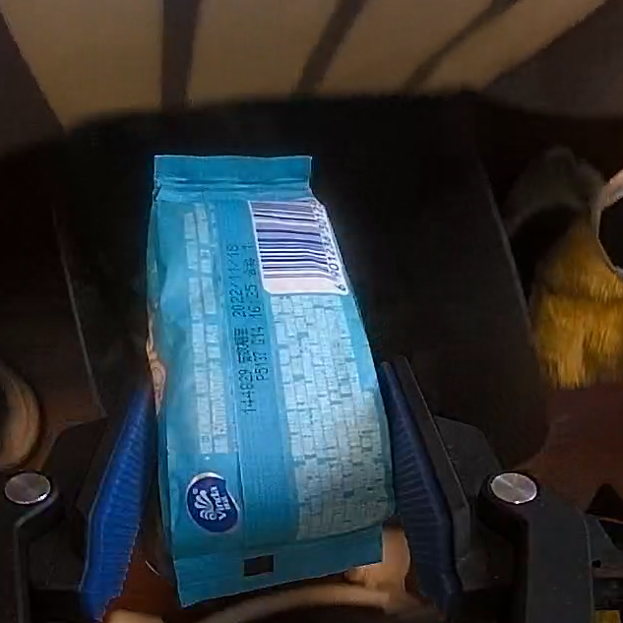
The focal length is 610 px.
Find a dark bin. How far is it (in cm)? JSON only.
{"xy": [479, 277], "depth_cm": 27.0}
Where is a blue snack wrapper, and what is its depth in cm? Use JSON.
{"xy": [266, 364], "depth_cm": 10.1}
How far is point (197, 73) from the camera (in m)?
0.199
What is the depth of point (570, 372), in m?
0.369
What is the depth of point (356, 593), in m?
0.351
